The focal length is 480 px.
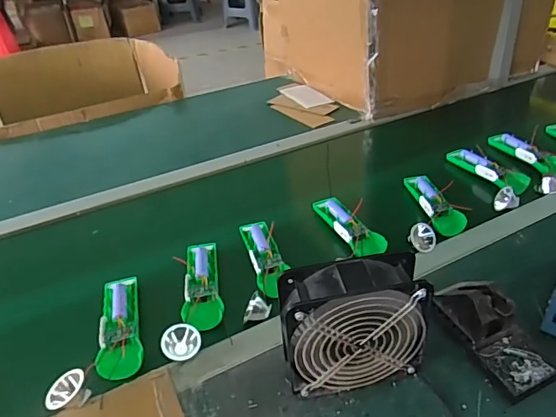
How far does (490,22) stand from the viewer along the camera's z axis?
34.50 inches

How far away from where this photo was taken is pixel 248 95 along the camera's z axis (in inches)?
43.73

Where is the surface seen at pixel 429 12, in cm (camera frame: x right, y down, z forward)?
(27.3, -35.4, 85.0)

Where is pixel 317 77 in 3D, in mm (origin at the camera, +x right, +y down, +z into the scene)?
(90, -295, 1083)

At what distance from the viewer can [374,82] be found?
907 millimetres

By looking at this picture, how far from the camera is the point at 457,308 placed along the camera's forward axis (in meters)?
0.547

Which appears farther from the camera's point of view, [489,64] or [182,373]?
[489,64]

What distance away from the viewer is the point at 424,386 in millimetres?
511

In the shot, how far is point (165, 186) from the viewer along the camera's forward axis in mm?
886

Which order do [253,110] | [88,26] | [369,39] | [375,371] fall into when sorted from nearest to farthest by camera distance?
[375,371]
[369,39]
[253,110]
[88,26]

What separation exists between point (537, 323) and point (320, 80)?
2.347ft

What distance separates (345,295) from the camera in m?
0.443

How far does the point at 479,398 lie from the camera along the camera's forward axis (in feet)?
1.616

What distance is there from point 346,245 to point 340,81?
45.5 cm

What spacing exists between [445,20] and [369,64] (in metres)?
0.159

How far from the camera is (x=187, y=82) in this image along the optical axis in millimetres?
2826

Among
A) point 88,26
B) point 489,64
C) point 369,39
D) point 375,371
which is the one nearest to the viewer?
point 375,371

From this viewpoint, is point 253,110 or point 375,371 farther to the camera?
point 253,110

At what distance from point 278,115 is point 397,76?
26.6cm

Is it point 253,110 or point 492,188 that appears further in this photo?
point 253,110

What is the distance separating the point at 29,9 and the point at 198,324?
2395mm

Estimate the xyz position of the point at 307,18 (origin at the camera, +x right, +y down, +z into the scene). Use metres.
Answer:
(0.062, -0.398, 1.004)

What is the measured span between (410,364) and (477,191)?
1.248ft
